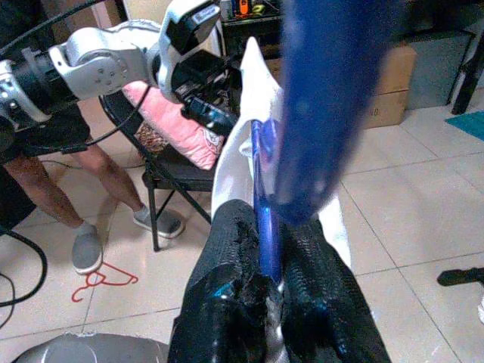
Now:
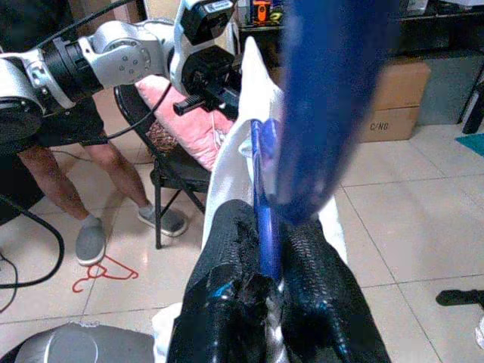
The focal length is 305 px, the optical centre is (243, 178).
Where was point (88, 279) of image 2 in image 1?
[87, 287]
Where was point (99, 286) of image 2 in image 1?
[99, 293]
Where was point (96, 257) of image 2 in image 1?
[93, 265]
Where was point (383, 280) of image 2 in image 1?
[384, 265]
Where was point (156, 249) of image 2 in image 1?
[154, 252]
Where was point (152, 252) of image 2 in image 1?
[150, 256]
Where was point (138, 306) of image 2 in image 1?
[139, 311]
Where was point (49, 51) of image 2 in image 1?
moved
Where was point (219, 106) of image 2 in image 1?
moved
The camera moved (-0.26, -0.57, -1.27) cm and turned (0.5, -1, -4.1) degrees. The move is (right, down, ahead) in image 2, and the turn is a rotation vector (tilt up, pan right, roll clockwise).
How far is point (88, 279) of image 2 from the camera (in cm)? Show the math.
Match in image 1: (87, 287)
Lens distortion: small
Corrected for the turn = (87, 287) rotated by (-0.5, 1, 4.1) degrees = (86, 278)
Parallax in x = 86 - 88 = -2 px, too small to triangulate
Depth ≈ 112.3 cm
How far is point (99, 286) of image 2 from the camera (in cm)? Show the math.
Match in image 1: (99, 293)
Lens distortion: small
Corrected for the turn = (99, 293) rotated by (-0.5, 1, 4.1) degrees = (97, 285)
Parallax in x = 97 - 99 = -2 px, too small to triangulate
Depth ≈ 110.1 cm
